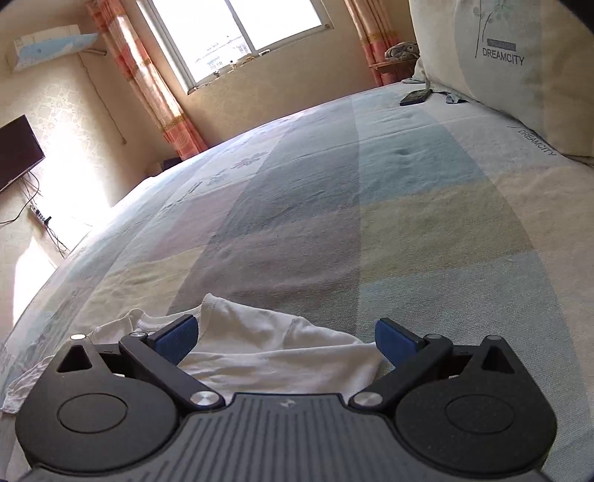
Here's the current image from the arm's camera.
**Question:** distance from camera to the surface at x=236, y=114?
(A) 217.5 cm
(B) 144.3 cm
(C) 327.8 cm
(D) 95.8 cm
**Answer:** (A)

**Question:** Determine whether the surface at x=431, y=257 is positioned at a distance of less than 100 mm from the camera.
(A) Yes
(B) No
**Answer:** (B)

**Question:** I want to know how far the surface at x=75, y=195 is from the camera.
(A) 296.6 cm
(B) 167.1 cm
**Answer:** (B)

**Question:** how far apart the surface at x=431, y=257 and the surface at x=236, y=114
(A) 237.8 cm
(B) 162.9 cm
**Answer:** (A)

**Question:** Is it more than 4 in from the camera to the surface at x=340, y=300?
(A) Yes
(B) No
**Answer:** (A)

